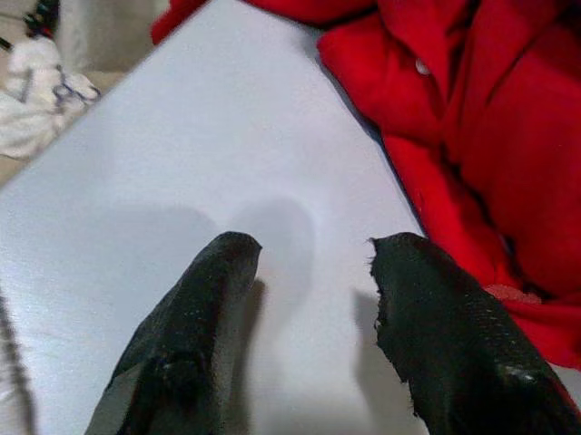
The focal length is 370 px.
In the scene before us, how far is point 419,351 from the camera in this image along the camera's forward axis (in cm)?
7.0

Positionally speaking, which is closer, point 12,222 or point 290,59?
point 12,222

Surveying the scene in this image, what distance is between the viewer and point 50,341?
90mm

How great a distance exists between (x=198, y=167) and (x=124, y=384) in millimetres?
89

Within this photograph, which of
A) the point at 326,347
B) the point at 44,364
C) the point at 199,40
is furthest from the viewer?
the point at 199,40

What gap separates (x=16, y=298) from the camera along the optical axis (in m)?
0.090

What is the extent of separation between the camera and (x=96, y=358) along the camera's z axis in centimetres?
9.2

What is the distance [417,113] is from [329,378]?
125mm

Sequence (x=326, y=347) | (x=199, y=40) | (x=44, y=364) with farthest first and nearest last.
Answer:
(x=199, y=40) → (x=326, y=347) → (x=44, y=364)

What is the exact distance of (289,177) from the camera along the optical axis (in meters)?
0.151

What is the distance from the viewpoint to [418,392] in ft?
0.226

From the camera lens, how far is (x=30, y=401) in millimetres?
83

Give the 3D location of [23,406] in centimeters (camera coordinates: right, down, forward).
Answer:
(-6.1, 4.4, 8.2)

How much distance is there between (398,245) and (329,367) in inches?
1.90

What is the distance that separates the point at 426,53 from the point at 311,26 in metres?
0.077

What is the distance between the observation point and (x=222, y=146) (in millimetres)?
145

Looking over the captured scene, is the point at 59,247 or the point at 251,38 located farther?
the point at 251,38

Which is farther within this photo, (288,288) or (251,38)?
(251,38)

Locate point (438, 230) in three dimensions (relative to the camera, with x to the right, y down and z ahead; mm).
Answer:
(69, 9, 168)

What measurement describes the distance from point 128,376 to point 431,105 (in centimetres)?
16.3

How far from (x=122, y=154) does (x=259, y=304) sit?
69 millimetres

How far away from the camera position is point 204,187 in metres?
0.133

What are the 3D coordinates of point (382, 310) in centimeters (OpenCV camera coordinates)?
(2.5, 2.6, 9.7)
